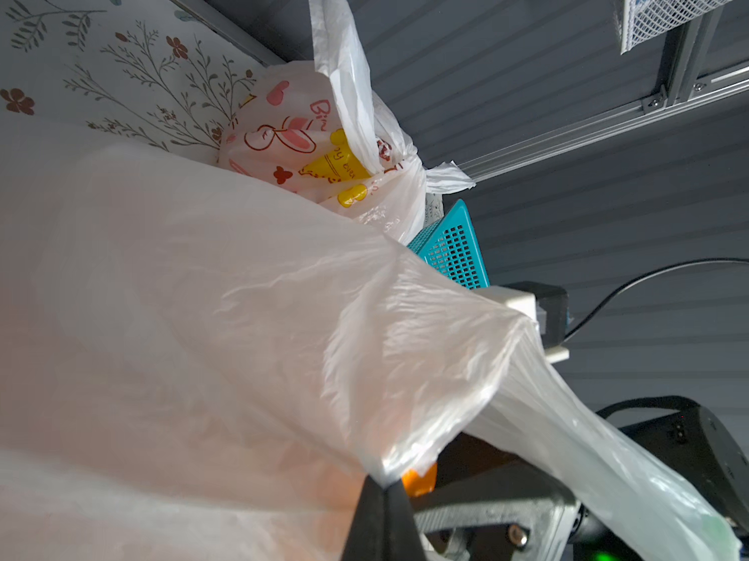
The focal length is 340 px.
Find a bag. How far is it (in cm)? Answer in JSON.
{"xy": [315, 138], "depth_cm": 31.2}
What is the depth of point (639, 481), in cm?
12.0
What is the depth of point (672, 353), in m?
0.60
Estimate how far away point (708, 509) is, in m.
0.12
